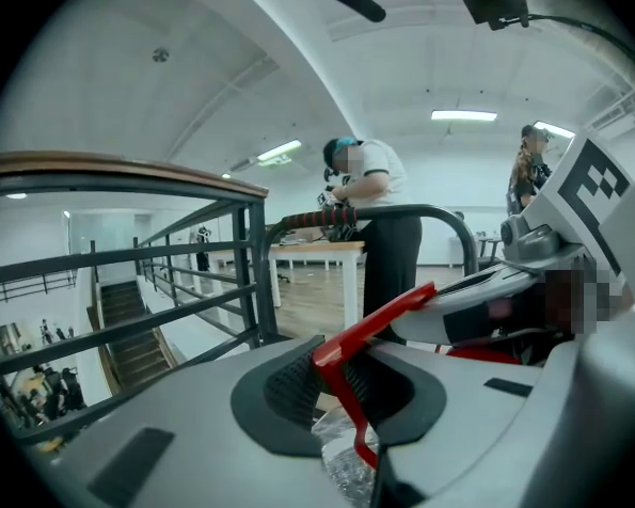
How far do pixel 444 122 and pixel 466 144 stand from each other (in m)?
0.959

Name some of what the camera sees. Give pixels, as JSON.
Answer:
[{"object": "red handle", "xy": [370, 326]}]

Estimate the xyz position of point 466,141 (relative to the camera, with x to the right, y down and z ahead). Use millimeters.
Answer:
(3681, -2900, 2611)

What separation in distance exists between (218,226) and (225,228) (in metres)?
0.420

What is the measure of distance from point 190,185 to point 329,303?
1.845 m

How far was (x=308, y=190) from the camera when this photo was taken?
4.807 m

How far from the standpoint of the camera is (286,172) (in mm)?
5076

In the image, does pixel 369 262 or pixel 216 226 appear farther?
pixel 216 226

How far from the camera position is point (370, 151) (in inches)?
26.32

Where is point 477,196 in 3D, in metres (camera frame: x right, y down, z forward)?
(3.828, -1.421, 2.747)

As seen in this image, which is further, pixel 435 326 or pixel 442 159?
pixel 442 159

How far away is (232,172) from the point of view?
13.947 feet

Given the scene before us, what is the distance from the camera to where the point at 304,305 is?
196.6cm

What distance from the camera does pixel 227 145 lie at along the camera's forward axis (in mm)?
3696

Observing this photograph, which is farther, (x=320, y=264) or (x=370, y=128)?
(x=320, y=264)

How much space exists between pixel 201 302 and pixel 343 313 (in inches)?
57.15

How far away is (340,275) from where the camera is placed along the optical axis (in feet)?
11.221

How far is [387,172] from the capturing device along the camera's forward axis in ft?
2.147
